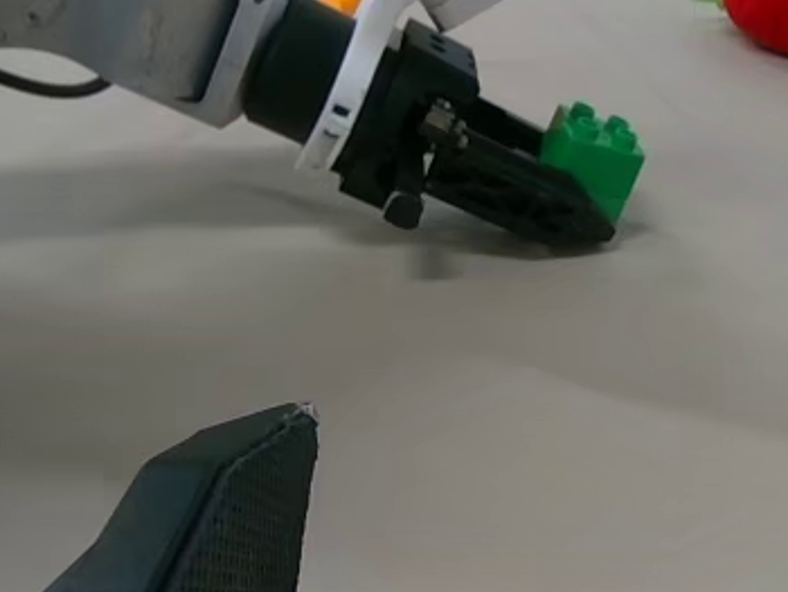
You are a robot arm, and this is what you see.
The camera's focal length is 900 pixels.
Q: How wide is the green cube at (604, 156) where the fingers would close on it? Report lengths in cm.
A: Approx. 3.8cm
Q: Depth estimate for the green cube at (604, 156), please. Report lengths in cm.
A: Approx. 32.1cm
